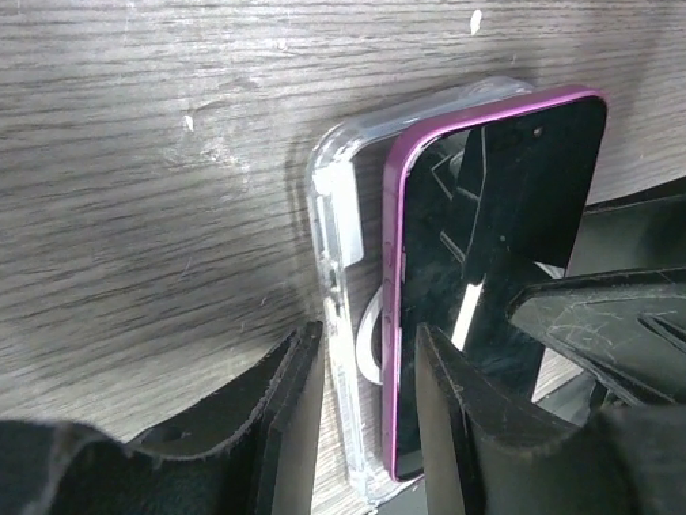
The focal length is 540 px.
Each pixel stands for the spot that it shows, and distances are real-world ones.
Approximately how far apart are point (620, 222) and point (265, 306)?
12.1 cm

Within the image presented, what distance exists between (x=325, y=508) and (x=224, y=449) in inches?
6.23

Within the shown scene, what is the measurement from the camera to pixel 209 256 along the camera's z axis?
123 mm

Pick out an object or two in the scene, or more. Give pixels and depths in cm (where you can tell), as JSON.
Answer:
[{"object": "phone", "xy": [493, 254], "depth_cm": 15.1}, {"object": "clear case", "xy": [340, 281]}]

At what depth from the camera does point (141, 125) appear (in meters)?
0.103

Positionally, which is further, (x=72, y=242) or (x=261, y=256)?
(x=261, y=256)

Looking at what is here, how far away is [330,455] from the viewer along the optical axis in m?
0.187

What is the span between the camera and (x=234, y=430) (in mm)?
75

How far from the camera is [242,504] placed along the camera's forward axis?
0.061m

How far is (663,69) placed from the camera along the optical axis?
0.207 meters

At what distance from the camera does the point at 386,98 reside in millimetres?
133

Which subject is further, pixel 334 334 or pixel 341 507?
pixel 341 507

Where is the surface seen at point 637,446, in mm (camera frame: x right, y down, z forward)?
(19, 12, 32)

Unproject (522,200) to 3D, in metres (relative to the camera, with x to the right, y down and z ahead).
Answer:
(0.049, -0.016, 0.144)

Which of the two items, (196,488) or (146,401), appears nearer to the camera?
(196,488)

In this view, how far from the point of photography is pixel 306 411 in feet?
0.361

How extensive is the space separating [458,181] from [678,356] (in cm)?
8.2

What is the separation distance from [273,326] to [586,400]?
0.262 meters
